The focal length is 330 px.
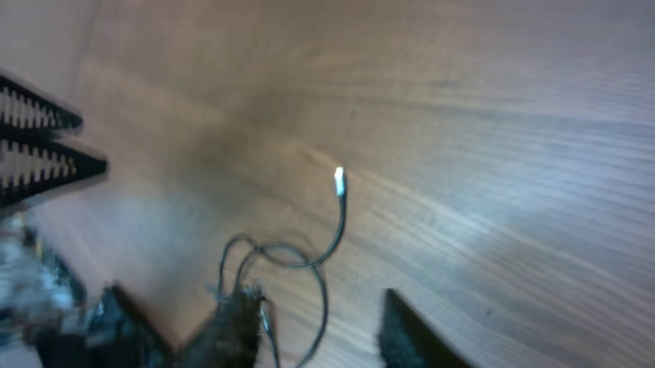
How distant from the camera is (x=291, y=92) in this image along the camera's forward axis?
453mm

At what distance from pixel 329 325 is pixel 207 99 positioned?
1.277 ft

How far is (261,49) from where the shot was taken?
1.607 ft

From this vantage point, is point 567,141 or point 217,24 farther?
point 217,24

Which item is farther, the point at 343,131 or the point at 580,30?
the point at 343,131

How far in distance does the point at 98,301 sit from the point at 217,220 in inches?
13.28

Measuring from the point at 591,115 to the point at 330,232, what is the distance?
279 mm

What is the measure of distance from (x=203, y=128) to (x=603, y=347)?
545mm

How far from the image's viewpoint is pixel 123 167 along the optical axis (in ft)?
2.100

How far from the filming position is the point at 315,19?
44.6 cm

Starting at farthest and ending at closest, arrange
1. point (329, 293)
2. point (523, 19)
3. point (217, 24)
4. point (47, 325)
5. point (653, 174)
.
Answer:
point (217, 24), point (47, 325), point (329, 293), point (523, 19), point (653, 174)

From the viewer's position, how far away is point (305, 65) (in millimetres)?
446

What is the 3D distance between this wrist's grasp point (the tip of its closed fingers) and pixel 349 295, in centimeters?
30.0

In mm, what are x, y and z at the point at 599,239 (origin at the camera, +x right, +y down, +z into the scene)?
(228, 48, 273)

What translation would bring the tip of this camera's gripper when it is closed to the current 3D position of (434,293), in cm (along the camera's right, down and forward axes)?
(11.1, 7.8, 23.8)

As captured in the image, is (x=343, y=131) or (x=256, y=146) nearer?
(x=343, y=131)

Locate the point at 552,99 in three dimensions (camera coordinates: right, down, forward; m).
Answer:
(0.208, -0.075, 0.301)

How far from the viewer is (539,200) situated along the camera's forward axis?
297 mm

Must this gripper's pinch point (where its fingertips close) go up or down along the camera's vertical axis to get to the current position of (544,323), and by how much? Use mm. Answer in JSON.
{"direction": "down", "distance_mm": 88}

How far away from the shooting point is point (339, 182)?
400 millimetres

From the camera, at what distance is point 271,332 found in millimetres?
425

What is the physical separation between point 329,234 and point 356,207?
0.160 ft

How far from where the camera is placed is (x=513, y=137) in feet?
1.028

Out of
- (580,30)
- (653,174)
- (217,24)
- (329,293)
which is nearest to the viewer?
(653,174)

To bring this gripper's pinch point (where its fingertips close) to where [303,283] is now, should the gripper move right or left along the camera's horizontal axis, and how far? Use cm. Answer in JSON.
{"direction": "left", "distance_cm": 2.6}

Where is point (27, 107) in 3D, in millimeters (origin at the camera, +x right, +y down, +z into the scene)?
(-246, -61, 272)

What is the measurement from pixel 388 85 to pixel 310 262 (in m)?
0.230
